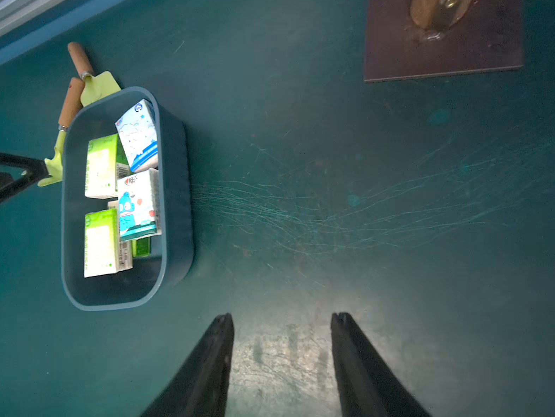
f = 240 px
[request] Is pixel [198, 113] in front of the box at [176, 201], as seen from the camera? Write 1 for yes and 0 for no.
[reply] 0
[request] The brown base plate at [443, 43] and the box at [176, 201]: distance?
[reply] 33.8 cm.
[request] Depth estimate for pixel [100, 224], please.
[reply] 30.0 cm.
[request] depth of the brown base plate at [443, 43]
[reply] 24.3 cm.
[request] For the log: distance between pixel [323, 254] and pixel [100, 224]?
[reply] 27.8 cm.
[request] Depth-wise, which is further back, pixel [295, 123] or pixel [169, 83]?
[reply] Pixel [169, 83].
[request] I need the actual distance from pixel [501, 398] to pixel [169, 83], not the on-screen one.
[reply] 50.4 cm.
